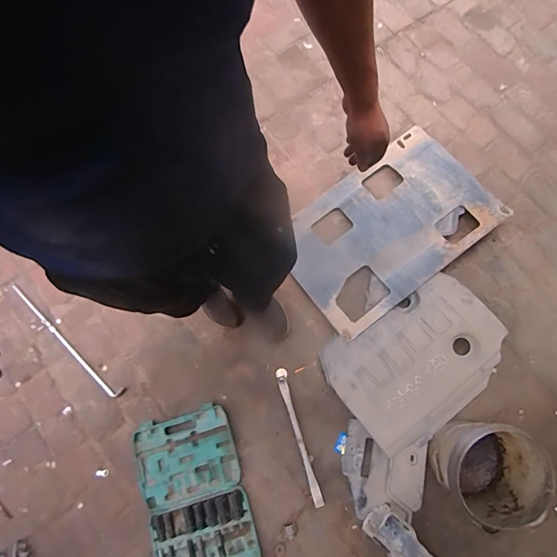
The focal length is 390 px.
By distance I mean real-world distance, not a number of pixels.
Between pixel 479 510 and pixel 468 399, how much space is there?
30.7 cm

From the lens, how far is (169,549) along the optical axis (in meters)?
1.132

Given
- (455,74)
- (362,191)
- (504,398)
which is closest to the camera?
(504,398)

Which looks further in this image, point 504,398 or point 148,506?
point 504,398

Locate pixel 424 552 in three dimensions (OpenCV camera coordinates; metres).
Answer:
(0.414, 0.774, 1.090)

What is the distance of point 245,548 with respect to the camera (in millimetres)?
1140

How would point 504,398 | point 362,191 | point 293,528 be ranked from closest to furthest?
point 293,528 < point 504,398 < point 362,191

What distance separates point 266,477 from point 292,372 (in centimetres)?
33.4

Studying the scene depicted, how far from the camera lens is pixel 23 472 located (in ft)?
3.944

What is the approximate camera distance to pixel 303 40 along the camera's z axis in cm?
173.1

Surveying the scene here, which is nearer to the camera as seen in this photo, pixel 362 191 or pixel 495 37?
pixel 362 191

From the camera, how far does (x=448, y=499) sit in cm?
118.7

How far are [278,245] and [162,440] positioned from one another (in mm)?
858

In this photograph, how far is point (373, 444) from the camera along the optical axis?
122.6cm

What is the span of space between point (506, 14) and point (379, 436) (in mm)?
1935

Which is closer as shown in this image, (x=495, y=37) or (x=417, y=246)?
(x=417, y=246)

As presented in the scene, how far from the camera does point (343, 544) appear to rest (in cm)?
115.9

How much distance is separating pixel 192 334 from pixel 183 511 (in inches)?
21.35

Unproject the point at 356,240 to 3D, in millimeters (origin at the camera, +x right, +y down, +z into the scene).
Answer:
(294, -144, 1448)

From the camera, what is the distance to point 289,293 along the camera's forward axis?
1.407 metres

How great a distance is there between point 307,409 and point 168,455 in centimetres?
46.3

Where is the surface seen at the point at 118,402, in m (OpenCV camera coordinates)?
(-0.527, 0.410, 1.273)

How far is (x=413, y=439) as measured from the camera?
121.1 centimetres
